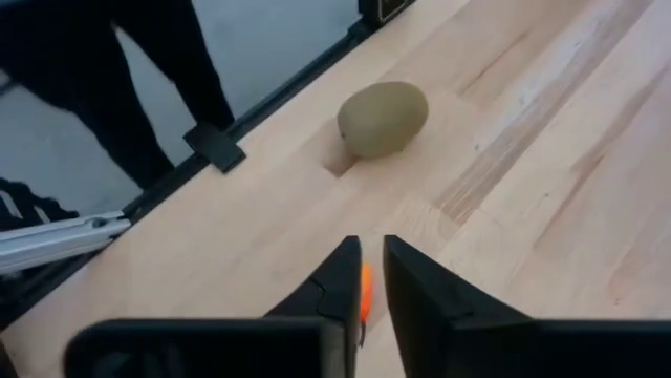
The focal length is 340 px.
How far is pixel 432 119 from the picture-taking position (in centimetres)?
29.3

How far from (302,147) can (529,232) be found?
18.8 cm

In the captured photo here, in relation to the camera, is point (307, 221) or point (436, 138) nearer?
point (307, 221)

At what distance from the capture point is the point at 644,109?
28.0 cm

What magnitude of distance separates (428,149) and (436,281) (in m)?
0.222

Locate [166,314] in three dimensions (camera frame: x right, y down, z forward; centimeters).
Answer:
(-12.1, 8.7, 23.8)

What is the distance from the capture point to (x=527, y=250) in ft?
0.780

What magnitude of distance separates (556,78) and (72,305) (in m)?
0.437

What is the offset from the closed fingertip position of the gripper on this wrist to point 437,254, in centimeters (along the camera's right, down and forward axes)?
(6.2, 2.6, 13.3)

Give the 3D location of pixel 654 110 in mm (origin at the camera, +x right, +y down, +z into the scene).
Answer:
(264, -67, 279)

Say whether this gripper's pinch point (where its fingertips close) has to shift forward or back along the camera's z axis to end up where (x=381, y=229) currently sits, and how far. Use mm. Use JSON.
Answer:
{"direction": "forward", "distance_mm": 144}

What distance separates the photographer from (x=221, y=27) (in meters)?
0.345

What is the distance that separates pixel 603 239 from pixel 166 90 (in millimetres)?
392

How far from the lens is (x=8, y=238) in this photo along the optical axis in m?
0.222

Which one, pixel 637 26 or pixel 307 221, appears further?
pixel 637 26

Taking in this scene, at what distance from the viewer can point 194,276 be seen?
0.249 m

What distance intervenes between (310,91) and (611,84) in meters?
0.266

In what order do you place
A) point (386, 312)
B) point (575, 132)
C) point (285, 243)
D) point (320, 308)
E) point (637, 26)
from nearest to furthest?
1. point (320, 308)
2. point (386, 312)
3. point (285, 243)
4. point (575, 132)
5. point (637, 26)

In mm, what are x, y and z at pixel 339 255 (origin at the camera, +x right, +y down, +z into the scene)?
(1, 17, 88)

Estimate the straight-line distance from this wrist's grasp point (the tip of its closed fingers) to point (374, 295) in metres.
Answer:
0.135

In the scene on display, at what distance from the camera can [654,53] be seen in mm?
305

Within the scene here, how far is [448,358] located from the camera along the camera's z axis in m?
0.058

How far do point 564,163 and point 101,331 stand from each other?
1.015 ft

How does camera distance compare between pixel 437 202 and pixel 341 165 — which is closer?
pixel 437 202

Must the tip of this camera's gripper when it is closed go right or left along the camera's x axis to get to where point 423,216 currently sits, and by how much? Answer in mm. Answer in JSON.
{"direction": "right", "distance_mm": 55}

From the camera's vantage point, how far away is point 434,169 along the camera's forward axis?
272 millimetres

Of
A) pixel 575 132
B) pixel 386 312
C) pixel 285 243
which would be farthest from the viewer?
pixel 575 132
